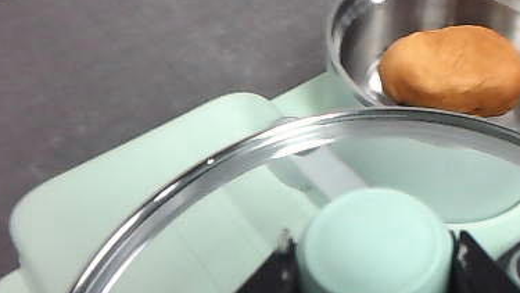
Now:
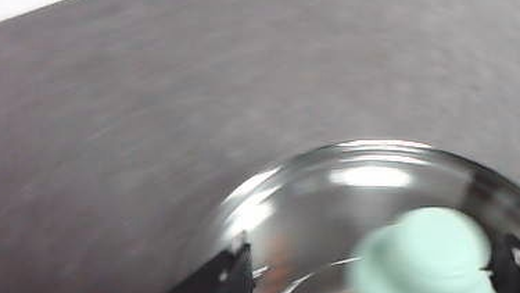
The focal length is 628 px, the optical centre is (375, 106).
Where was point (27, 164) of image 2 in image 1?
[220, 10]
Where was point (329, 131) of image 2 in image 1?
hidden
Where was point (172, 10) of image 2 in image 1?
out of view
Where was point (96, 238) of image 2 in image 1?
[266, 51]
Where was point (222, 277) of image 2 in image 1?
on the gripper
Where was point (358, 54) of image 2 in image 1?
out of view
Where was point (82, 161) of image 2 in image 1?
[254, 10]
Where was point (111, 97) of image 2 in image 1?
out of view
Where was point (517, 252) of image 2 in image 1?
on the gripper
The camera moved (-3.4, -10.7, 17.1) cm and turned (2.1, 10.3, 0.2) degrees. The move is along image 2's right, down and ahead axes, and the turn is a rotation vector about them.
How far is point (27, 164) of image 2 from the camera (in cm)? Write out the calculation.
Match in image 1: (220, 10)
Lens distortion: small
With the camera's turn undone = (220, 10) rotated by (-2.1, -10.3, -0.2) degrees = (94, 29)
Parallax in y = 29 - 164 = -135 px
Pixels from centre = 29 - 106 = -77 px
Depth = (focal length * move down - pixels from centre * move ahead) / parallax = (628 * (-10.7) - (-77) * 17.1) / (-135) = (-6719.6 - (-1316.7)) / (-135) = -5402.9 / (-135) = 40.0 cm
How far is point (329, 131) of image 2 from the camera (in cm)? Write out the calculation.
Match in image 1: hidden, so can't triangulate
Depth ~ 47.5 cm
